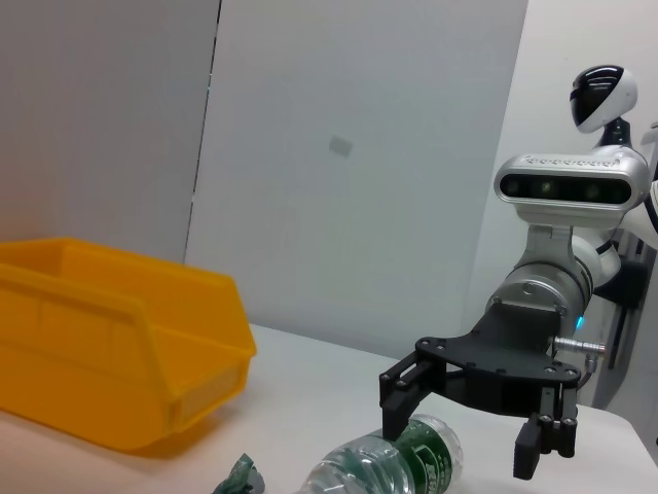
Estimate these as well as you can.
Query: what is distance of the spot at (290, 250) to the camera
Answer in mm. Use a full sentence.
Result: The range from the camera to the spot at (290, 250) is 869 mm.
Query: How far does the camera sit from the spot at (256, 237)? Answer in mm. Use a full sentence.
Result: Measured from the camera, the spot at (256, 237) is 876 mm away.
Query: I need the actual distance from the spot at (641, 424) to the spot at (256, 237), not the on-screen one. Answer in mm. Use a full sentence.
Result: The estimated distance from the spot at (256, 237) to the spot at (641, 424) is 1674 mm.
